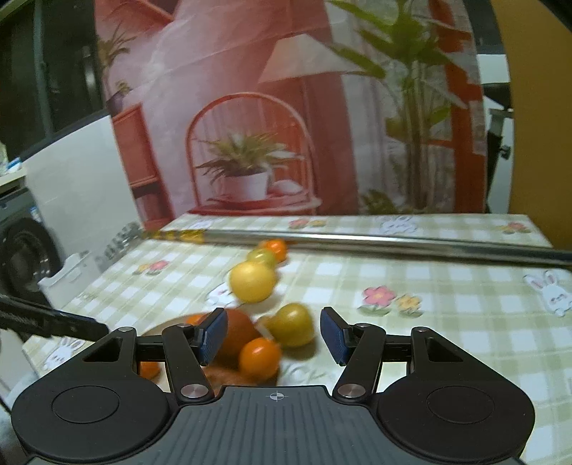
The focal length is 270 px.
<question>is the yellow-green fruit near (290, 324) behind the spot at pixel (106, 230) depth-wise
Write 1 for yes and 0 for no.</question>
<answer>0</answer>
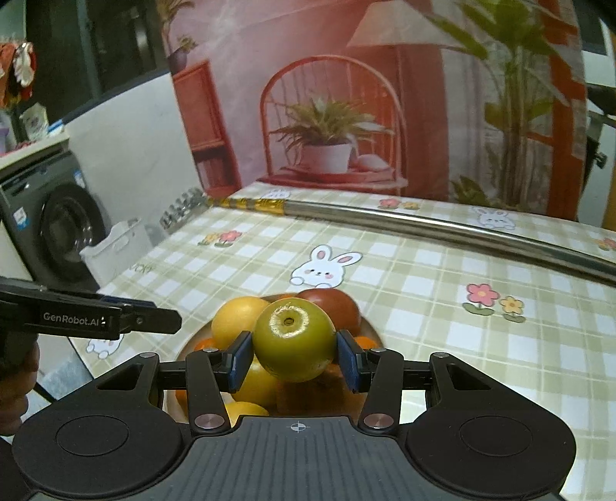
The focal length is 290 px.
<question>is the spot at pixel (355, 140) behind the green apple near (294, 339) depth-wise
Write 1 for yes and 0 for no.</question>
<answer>1</answer>
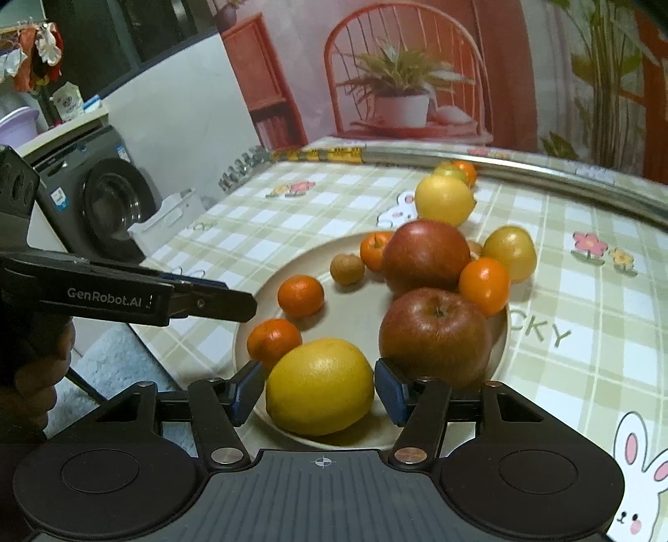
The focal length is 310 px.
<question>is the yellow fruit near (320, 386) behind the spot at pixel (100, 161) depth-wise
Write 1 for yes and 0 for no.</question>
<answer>0</answer>
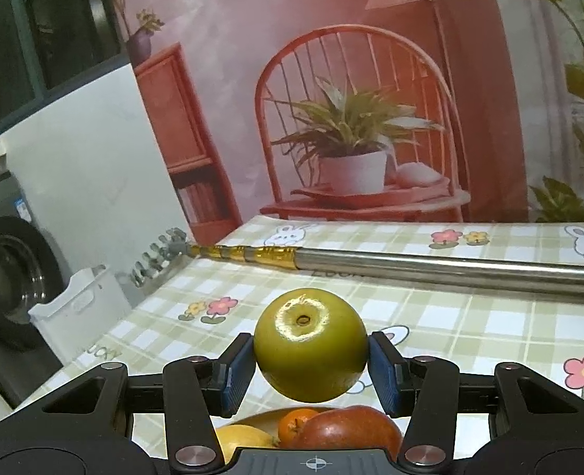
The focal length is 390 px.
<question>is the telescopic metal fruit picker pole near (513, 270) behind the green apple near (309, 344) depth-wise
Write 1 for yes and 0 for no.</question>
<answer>1</answer>
